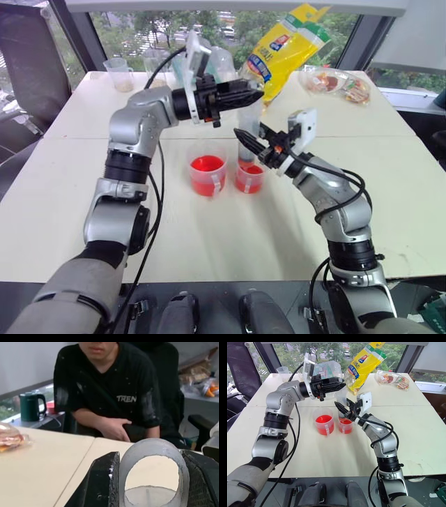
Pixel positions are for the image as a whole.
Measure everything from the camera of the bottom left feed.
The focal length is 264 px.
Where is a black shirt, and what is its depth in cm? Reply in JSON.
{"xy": [111, 390], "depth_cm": 102.9}
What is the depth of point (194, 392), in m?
1.499
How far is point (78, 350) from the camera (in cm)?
101.8
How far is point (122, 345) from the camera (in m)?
1.009
